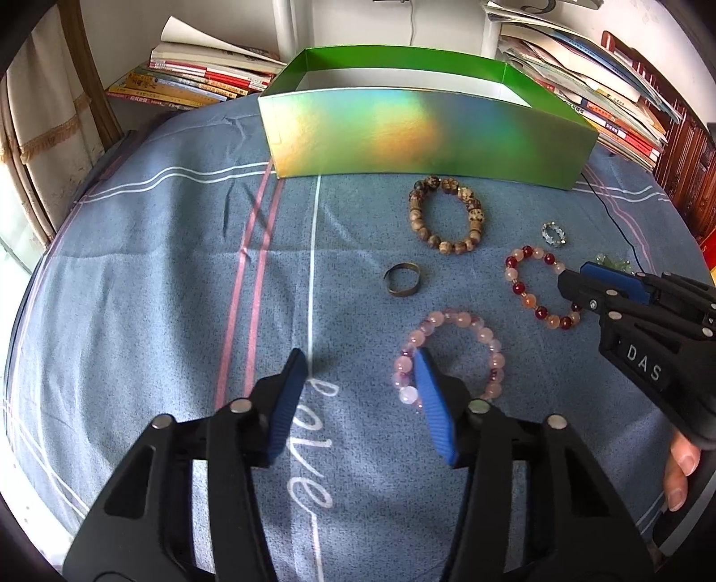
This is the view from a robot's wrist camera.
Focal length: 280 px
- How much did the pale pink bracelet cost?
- The photo doesn't show a price, so I can't tell what the pale pink bracelet cost.
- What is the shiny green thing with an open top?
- It is an open box with a shiny, iridescent green outside and a white inside.
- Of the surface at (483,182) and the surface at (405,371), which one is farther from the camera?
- the surface at (483,182)
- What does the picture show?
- A table with a blue cloth holds beaded bracelets, rings, an open shiny green box and stacks of books and papers, with black gripper jaws in the foreground and a hand holding a similar black gripper at the right.
